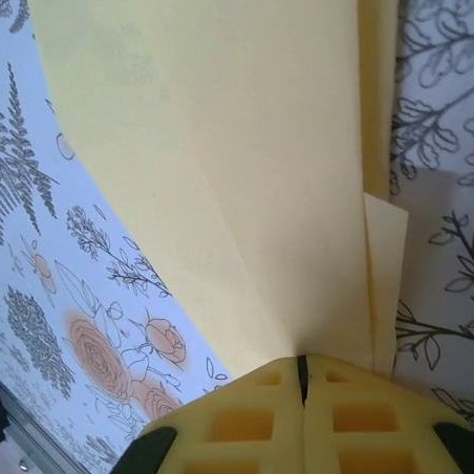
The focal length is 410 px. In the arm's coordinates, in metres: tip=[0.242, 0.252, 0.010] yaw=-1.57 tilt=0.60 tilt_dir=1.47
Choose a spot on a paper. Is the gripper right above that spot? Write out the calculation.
Paper: pixel (385, 219)
Where the gripper would land: (308, 373)
Error right in the image ≈ 0.018 m
Error up in the image ≈ 0.043 m
Image right, in the arm's axes = (cos(yaw), sin(yaw)) = (cos(-1.57), sin(-1.57)) = (0.001, -1.000)
Image up, in the arm's axes = (-sin(yaw), cos(yaw)) = (1.000, 0.001)
Move = error right × image right + error up × image up = 0.018 × (0.001, -1.000) + 0.043 × (1.000, 0.001) = (0.043, -0.018) m
Goal = tip + move = (0.242, 0.252) + (0.043, -0.018) = (0.285, 0.234) m
Length of the move = √(0.043² + (-0.018)²) = 0.047 m
Lined up (within 0.02 m)? 0.047 ≥ 0.02, so no
